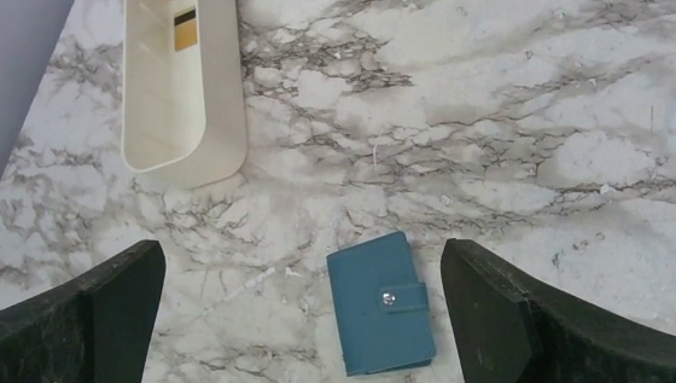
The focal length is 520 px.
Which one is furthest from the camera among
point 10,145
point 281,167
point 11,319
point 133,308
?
point 10,145

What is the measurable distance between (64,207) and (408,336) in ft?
1.523

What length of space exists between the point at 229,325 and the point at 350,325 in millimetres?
133

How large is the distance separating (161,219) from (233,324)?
0.502 feet

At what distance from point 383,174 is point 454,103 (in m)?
0.090

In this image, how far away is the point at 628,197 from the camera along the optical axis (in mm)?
395

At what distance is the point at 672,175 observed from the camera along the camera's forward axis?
0.386 m

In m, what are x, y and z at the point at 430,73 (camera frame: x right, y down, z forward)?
(0.086, -0.110, 0.487)

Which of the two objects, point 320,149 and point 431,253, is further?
point 320,149

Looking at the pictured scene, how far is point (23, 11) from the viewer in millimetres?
731

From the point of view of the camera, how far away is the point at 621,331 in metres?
0.083

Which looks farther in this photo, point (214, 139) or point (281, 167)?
point (281, 167)

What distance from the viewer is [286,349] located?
1.552ft

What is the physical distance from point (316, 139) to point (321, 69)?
0.254 ft

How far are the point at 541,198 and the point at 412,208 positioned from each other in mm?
106

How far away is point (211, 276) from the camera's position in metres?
0.526

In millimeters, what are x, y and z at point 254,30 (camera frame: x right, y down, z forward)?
(-96, -182, 590)

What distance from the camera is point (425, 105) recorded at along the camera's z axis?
1.579 ft

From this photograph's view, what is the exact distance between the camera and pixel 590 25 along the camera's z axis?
0.440 metres

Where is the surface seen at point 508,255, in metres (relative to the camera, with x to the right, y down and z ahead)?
(0.135, 0.051, 0.418)

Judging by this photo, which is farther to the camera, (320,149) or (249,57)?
(249,57)

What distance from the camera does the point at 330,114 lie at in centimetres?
52.0

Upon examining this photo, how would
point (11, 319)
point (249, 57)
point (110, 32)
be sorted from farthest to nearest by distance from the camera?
point (110, 32)
point (249, 57)
point (11, 319)
